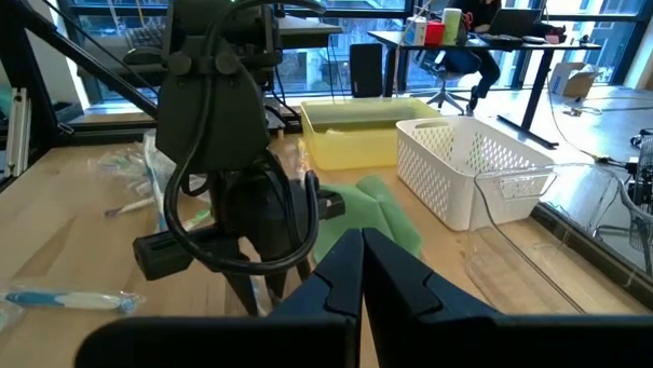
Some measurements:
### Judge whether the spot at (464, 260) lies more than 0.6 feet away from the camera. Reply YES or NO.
YES

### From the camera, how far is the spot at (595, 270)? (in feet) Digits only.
1.3

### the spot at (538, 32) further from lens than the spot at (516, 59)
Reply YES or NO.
NO

